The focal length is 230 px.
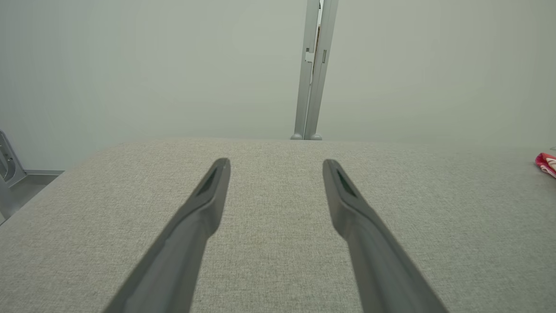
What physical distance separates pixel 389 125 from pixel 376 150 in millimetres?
395

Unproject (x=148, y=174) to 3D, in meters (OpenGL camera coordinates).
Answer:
(-0.188, -0.026, -0.325)

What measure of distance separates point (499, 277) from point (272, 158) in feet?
0.972

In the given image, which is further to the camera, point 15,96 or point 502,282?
point 15,96

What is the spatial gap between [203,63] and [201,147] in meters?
0.361

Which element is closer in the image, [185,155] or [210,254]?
[210,254]

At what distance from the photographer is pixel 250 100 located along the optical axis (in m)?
0.711

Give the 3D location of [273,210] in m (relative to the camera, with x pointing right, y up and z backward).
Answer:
(-0.006, -0.063, -0.273)

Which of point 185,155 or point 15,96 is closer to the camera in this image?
point 185,155

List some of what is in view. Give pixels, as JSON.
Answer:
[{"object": "garment", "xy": [555, 167]}]

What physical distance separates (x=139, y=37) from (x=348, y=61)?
1.935 ft

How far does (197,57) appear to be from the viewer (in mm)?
639

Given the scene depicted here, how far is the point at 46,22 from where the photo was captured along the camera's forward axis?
1.853 feet

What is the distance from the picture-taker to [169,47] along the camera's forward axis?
62.2 centimetres

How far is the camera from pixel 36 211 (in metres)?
0.265

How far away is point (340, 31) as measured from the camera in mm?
627

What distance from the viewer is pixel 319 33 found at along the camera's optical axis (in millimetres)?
628

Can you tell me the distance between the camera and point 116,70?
0.642 metres
